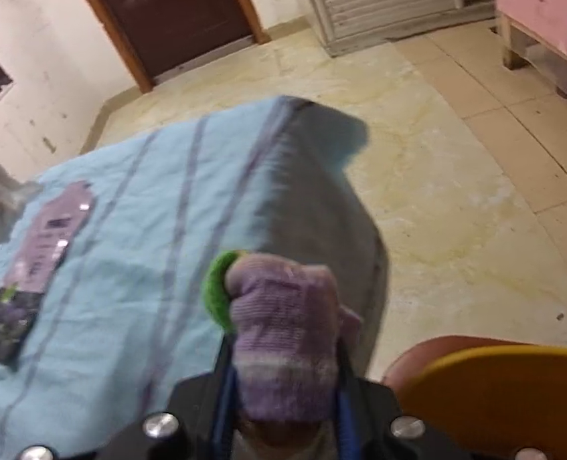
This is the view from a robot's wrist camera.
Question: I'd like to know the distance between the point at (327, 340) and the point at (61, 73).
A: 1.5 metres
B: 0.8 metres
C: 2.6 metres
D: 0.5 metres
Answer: C

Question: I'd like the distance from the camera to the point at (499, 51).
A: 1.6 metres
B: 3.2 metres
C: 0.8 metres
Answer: A

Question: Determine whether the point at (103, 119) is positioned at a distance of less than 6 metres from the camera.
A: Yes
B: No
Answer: A

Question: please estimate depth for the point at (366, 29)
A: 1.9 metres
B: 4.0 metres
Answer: A

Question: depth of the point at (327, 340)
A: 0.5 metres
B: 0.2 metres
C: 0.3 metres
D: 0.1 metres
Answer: D

